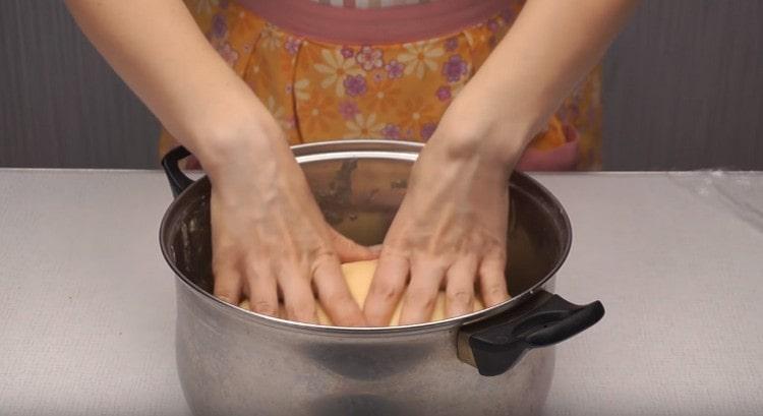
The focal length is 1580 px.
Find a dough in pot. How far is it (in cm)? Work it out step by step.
Location: (361, 291)
Endpoints: (243, 301), (479, 299)
Span in the image = sqrt((479 - 243)^2 + (301 - 299)^2) = 236 px
Actual span ≈ 15.2 cm
Distance = focal length * actual span / span in the image = 1580 * 15.2 / 236 = 101.8 cm
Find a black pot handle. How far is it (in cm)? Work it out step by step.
Location: (523, 332)
Endpoints: (459, 355), (601, 304)
Span in the image = sqrt((601 - 459)^2 + (355 - 304)^2) = 151 px
Actual span ≈ 8.0 cm
Distance = focal length * actual span / span in the image = 1580 * 8.0 / 151 = 83.7 cm
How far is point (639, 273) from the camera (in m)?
1.113
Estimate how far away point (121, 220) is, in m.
1.167
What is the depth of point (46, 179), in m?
1.218
